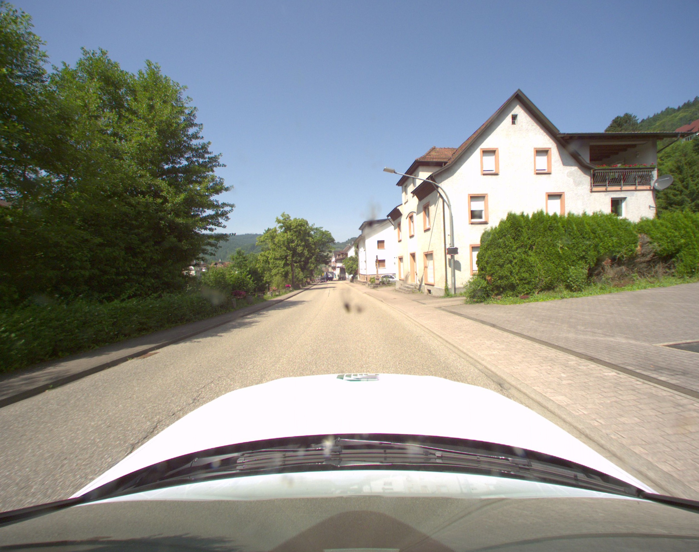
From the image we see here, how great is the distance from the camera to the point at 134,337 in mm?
7325

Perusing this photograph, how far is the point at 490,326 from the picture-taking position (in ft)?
22.8

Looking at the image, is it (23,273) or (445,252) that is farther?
(445,252)

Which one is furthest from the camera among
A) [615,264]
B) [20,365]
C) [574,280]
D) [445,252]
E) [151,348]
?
[445,252]

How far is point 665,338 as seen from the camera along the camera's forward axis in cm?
469

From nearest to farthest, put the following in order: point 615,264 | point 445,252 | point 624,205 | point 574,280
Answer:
1. point 574,280
2. point 615,264
3. point 445,252
4. point 624,205

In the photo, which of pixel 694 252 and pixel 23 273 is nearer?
pixel 23 273

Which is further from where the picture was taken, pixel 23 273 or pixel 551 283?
pixel 551 283

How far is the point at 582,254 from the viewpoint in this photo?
10.9 metres

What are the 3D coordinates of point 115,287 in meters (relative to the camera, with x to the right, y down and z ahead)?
(-8.32, 0.47, 9.12)

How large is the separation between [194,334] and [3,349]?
3671mm

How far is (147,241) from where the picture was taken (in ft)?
33.3

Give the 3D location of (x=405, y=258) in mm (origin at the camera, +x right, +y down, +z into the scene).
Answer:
(4536, -1429, 23255)

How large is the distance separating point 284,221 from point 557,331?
1394 inches

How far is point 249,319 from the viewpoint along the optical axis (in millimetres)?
10767

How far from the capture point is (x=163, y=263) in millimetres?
11279

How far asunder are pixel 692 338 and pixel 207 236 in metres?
15.1

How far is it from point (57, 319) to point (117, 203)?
367 centimetres

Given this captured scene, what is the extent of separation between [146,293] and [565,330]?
519 inches

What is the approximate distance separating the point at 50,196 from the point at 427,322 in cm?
1018

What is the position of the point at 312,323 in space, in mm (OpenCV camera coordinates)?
(-1406, 1623, 8703)

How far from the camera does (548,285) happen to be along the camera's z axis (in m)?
11.0

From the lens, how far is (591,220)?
1108 centimetres
